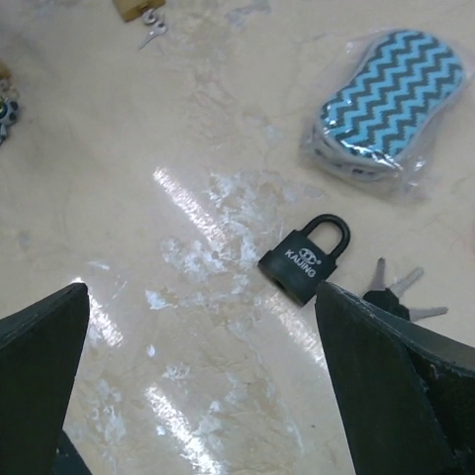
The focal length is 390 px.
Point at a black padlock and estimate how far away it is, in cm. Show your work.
Location: (297, 266)
Endpoints: (290, 233), (331, 274)
Size in pixels = sqrt((331 - 290)**2 + (274 - 233)**2) = 58 px
Actual size ~ 5.2 cm
Distance = focal length * actual size / size in pixels = 390 * 5.2 / 58 = 35.0 cm
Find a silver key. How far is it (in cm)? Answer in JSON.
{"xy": [158, 29], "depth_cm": 46.5}
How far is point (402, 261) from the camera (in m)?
0.362
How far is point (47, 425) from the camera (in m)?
0.110
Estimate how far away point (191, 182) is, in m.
0.408
